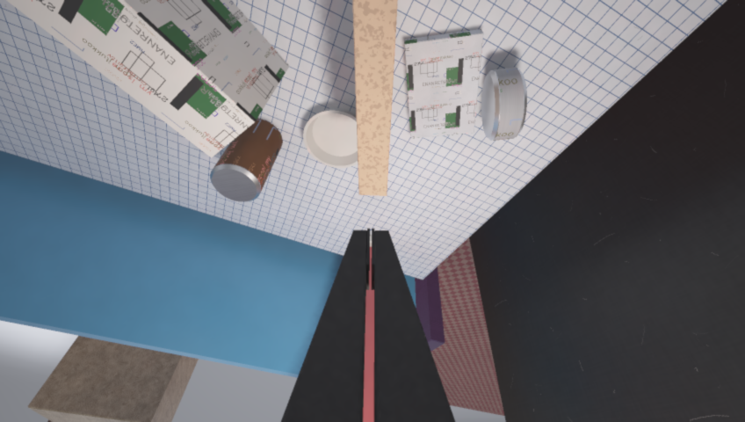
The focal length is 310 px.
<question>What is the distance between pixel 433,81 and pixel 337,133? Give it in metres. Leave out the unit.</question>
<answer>0.161</answer>
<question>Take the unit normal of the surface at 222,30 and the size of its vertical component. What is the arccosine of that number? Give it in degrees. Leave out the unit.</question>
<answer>90</answer>
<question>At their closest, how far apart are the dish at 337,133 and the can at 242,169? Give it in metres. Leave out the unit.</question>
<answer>0.039</answer>
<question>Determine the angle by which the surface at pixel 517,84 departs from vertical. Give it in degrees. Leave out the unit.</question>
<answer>32</answer>
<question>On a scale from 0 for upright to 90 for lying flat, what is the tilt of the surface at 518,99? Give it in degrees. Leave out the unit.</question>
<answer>55</answer>
